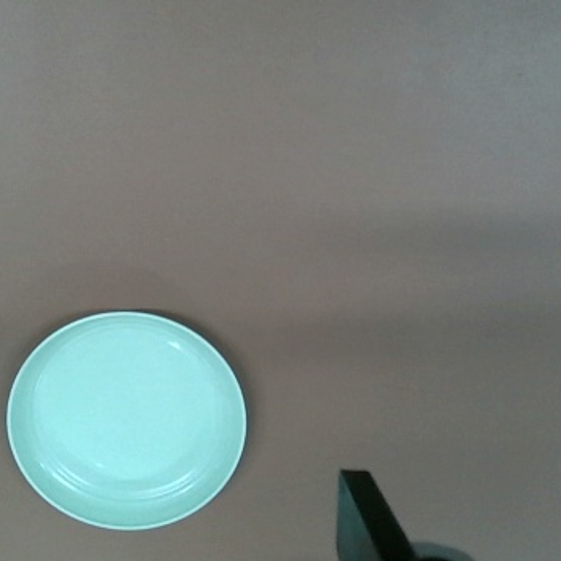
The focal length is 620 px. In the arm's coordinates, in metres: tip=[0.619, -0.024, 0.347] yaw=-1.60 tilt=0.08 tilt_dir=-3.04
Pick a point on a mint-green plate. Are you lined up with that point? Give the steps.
Mint-green plate: pixel (125, 411)
Going straight down, the gripper lands at: (179, 250)
Offset right in the picture: about -0.050 m
Offset up in the picture: about -0.140 m
Picture right, in the arm's axes = (cos(yaw), sin(yaw)) = (cos(-1.60), sin(-1.60)) = (-0.029, -1.000)
Picture up, in the arm's axes = (-sin(yaw), cos(yaw)) = (1.000, -0.029)
Move = offset right * picture right + offset up * picture up = -0.050 * (-0.029, -1.000) + (-0.140) * (1.000, -0.029) = (-0.139, 0.054) m
Target = tip + move = (0.619, -0.024) + (-0.139, 0.054) = (0.480, 0.030) m
Distance to move = sqrt((-0.139)^2 + 0.054^2) = 0.149 m
Lined up (within 0.02 m)? 0.149 >= 0.02, so no
